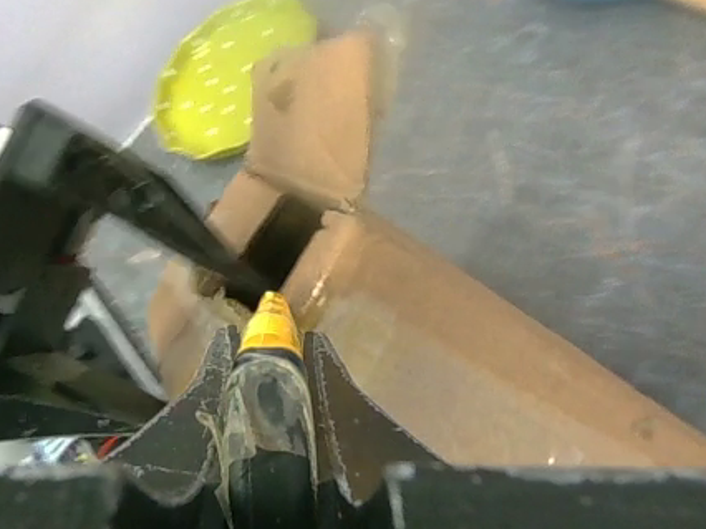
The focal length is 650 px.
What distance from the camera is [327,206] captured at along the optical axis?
0.703 feet

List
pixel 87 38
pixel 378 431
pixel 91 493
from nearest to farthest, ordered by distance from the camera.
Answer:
1. pixel 91 493
2. pixel 378 431
3. pixel 87 38

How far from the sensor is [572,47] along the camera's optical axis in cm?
51.3

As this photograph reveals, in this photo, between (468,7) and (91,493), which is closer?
(91,493)

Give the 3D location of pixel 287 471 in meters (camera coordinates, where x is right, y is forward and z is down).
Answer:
(-0.008, 0.079, 0.025)

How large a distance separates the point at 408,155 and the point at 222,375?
1.463 ft

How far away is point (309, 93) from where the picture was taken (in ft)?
0.720

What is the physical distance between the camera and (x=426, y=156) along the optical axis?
531 millimetres

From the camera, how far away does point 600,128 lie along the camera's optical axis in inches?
18.82

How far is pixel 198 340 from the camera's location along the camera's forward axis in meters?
0.270

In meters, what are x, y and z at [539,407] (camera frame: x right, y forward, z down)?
(0.068, 0.246, 0.052)

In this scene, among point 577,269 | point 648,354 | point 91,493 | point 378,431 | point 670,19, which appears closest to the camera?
point 91,493

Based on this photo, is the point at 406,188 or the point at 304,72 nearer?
the point at 304,72

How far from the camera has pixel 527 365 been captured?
0.803 feet

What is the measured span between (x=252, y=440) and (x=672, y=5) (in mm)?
520

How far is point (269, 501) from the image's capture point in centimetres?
7.6

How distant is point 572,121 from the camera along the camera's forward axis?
48.9 cm

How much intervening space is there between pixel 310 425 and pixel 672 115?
0.449m

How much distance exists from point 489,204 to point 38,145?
1.199 ft

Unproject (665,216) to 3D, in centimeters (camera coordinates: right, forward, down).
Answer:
(19.9, 43.6, -3.1)

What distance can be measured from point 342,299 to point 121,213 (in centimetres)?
7.9

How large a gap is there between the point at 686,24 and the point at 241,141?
366 millimetres

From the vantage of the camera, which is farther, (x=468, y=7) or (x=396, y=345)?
(x=468, y=7)
